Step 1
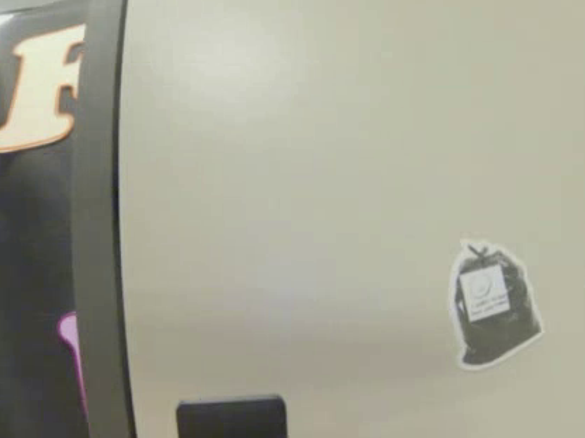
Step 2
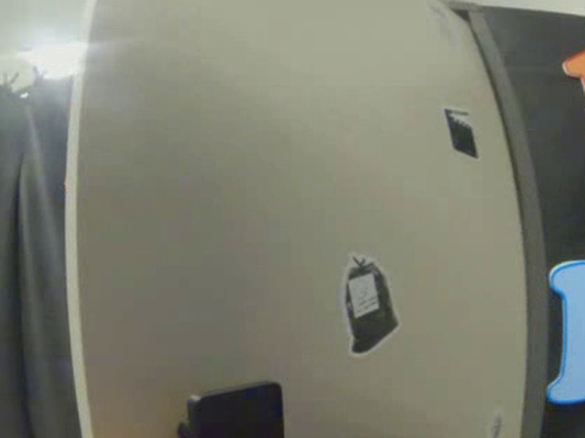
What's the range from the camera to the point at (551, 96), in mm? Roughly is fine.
781
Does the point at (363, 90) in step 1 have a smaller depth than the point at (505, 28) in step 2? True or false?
true
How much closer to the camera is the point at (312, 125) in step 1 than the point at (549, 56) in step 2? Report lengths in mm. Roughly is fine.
649
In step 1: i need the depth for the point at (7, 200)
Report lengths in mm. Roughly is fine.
715
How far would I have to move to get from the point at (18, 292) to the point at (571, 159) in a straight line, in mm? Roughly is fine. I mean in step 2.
1155
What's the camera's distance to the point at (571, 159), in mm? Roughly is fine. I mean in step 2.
754
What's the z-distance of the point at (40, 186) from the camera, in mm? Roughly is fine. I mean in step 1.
733
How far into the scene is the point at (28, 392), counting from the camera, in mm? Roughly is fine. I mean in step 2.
794
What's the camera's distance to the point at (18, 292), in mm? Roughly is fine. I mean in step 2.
856
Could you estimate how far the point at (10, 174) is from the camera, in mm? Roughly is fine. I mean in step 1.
731
